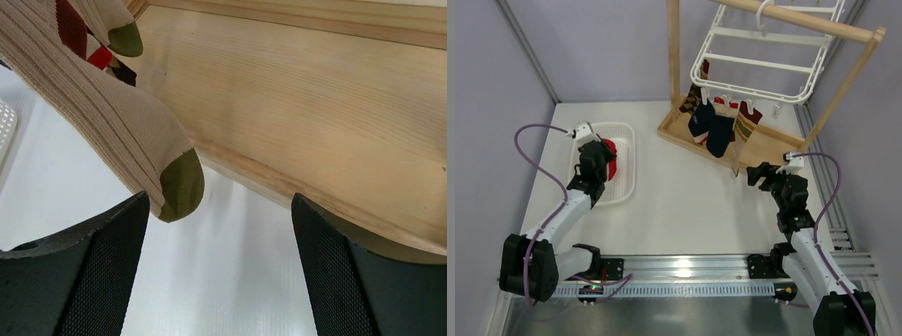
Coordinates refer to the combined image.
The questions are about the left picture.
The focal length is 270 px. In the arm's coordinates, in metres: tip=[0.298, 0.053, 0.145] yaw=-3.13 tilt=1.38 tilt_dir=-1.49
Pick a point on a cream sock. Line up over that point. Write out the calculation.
Cream sock: at (105, 119)
Going straight down, the gripper lands at: (269, 249)
Error right in the image ≈ -0.055 m
Error up in the image ≈ 0.042 m
Image right, in the arm's axes = (cos(yaw), sin(yaw)) = (cos(-3.13), sin(-3.13)) = (-1.000, -0.012)
Image up, in the arm's axes = (-sin(yaw), cos(yaw)) = (0.012, -1.000)
Move = error right × image right + error up × image up = -0.055 × (-1.000, -0.012) + 0.042 × (0.012, -1.000) = (0.056, -0.041) m
Goal = tip + move = (0.298, 0.053) + (0.056, -0.041) = (0.354, 0.012) m
Length of the move = √(0.056² + (-0.041)²) = 0.069 m
Lined up before moving (within 0.02 m)? 0.069 ≥ 0.02, so no
